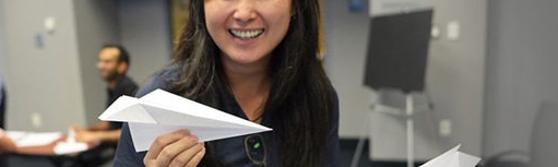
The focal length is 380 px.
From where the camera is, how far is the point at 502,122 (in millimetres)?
1007

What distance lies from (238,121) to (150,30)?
9.28 ft

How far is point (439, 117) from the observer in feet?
3.82

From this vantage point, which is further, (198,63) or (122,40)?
(122,40)

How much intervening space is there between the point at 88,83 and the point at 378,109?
117 cm

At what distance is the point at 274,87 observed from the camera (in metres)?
0.61

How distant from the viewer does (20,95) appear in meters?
1.37

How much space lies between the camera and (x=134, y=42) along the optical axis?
290cm

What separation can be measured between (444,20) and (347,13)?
0.54 m

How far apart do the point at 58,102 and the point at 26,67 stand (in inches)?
6.6

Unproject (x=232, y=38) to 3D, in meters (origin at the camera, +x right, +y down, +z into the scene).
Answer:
(-0.06, -0.06, 0.47)

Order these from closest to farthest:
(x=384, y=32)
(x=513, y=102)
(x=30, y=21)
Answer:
(x=513, y=102) → (x=30, y=21) → (x=384, y=32)

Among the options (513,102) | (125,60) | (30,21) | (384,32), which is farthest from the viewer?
(125,60)

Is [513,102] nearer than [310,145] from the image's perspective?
No

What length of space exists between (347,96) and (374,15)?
38 cm

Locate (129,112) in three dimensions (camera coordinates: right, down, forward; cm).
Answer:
(-13, 3, 32)

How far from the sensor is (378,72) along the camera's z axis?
4.71 feet

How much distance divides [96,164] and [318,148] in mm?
1675

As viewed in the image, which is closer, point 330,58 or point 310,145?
point 310,145

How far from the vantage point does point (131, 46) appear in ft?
9.37

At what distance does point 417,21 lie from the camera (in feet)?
4.00

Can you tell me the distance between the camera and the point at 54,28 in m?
1.28

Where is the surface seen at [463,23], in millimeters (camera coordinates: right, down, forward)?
(511, -169, 1100)
